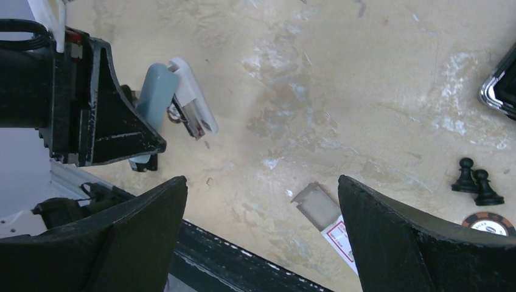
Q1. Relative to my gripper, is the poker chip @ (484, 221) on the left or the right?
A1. right

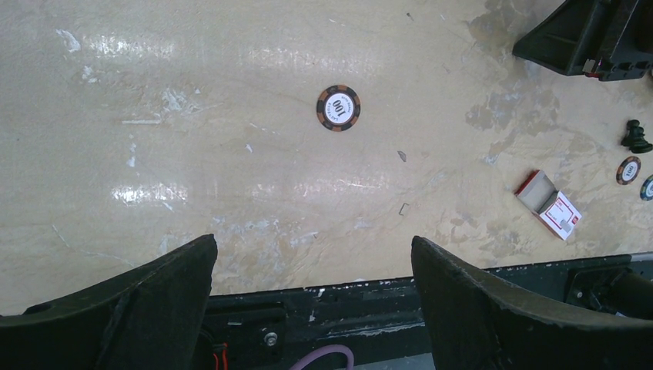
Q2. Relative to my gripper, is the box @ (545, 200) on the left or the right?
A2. right

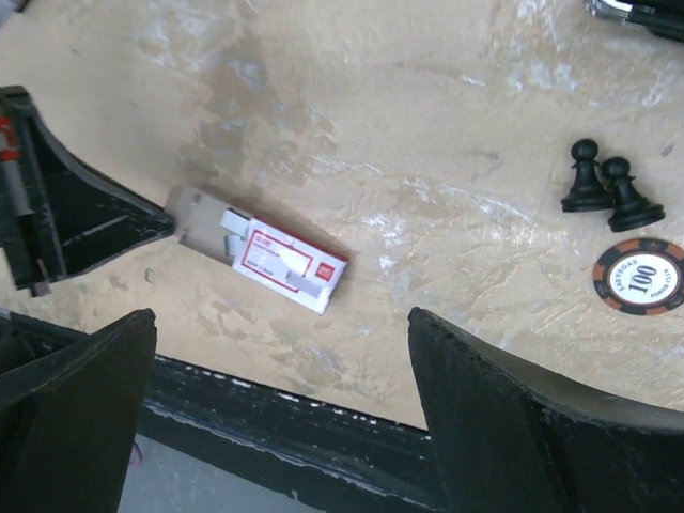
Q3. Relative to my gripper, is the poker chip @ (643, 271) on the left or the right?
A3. right

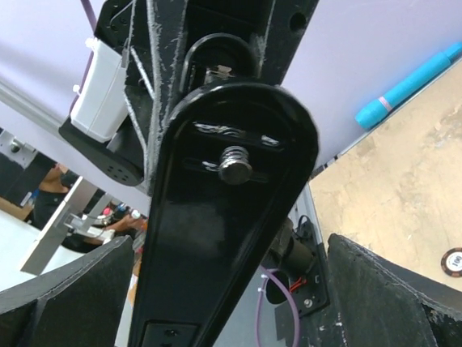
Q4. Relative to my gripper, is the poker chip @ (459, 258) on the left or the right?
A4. right

